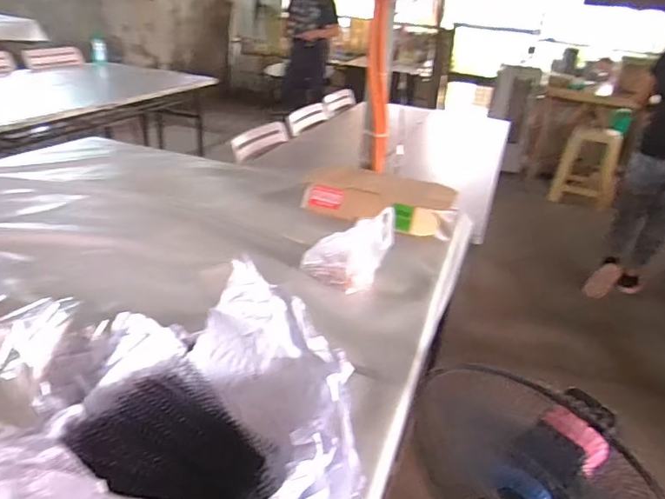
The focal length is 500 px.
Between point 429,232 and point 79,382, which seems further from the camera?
point 429,232

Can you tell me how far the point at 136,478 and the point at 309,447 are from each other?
155 millimetres

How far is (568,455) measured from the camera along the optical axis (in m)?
0.659

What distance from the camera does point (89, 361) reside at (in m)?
0.596

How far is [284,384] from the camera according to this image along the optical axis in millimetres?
573

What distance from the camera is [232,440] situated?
0.525 metres

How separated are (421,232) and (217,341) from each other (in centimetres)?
59.4

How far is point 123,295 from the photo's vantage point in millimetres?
823

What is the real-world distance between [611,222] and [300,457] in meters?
2.213

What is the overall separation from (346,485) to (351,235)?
17.70 inches

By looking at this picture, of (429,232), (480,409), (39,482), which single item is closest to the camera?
(39,482)

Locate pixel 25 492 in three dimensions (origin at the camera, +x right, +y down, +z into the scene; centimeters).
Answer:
(-23.4, 18.6, 39.1)

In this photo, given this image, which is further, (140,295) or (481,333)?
(481,333)

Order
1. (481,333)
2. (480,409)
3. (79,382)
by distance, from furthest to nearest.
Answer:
(481,333), (480,409), (79,382)

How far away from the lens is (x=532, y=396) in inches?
26.99

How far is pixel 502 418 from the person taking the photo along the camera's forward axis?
711 millimetres

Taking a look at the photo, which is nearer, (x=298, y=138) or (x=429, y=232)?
(x=429, y=232)

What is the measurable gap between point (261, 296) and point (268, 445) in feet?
0.532

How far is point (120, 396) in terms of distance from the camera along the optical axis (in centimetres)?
53.1

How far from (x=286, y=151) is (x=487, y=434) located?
150.0 cm

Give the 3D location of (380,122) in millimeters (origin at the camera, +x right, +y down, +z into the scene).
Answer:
(124, -329, 1271)

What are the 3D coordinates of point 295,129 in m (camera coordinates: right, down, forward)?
(-0.155, -0.516, 2.130)

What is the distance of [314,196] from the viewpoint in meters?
1.125
